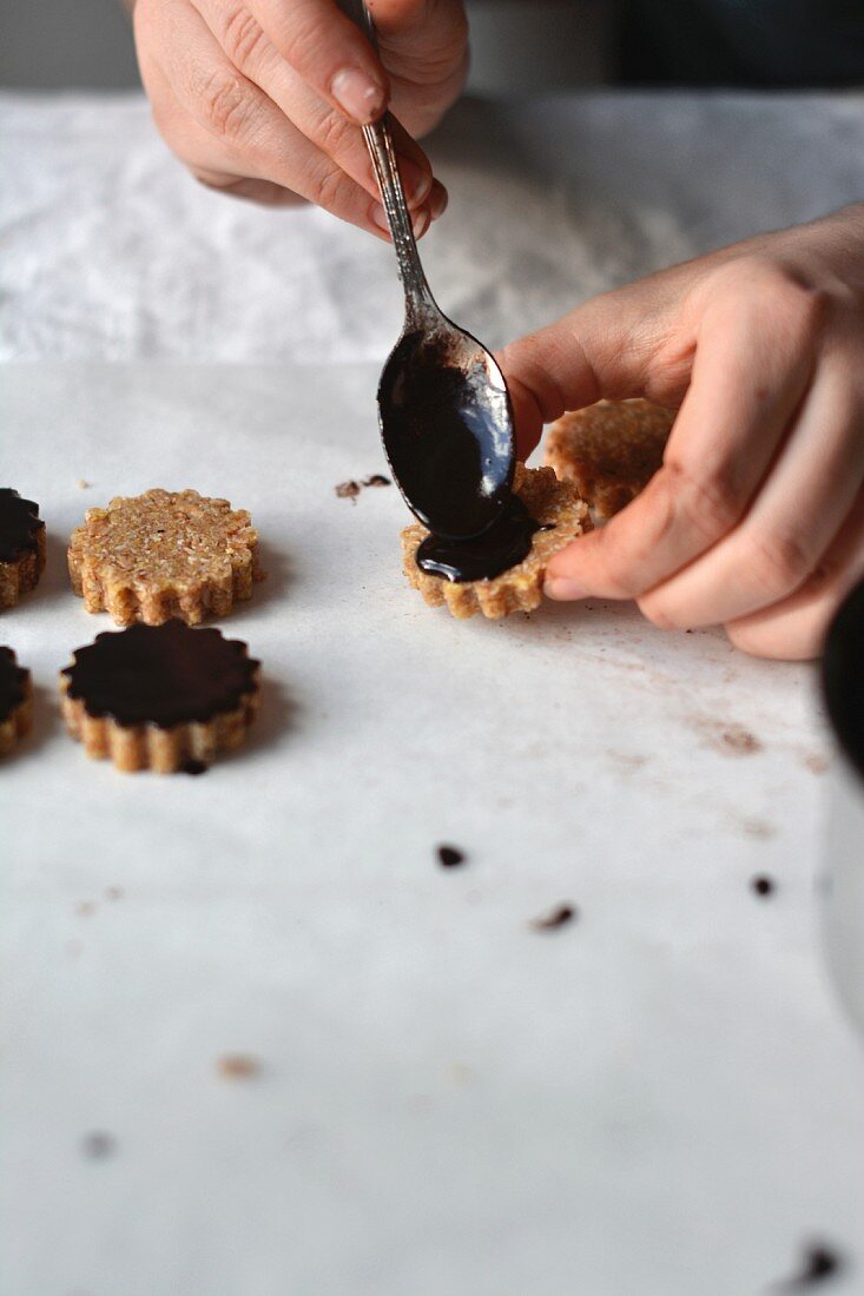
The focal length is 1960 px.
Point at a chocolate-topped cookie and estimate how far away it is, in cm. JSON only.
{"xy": [162, 696], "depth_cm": 42.5}
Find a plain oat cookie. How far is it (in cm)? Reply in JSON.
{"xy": [165, 557], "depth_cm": 47.5}
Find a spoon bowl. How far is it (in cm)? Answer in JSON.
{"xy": [448, 429], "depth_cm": 46.8}
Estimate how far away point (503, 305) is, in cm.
62.8
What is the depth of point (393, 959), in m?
0.382
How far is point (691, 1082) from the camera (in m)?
0.361
